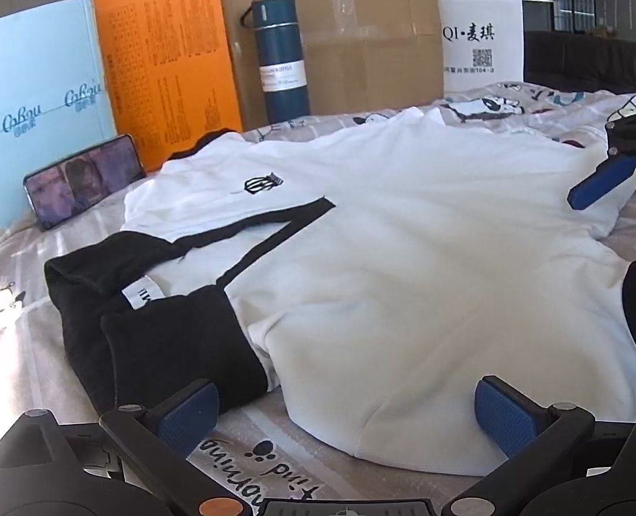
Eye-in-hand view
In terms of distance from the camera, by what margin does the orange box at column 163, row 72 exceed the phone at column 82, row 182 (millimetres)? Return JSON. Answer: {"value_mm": 84}
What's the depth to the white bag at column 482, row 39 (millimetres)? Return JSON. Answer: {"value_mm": 790}
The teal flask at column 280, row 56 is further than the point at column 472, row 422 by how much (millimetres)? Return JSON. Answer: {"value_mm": 425}
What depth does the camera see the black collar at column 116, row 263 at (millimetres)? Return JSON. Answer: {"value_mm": 274}
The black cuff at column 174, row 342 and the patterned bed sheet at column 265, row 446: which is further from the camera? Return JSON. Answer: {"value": "black cuff"}
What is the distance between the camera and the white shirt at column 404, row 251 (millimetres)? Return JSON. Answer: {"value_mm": 244}
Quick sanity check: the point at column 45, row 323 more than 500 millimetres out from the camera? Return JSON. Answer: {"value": false}
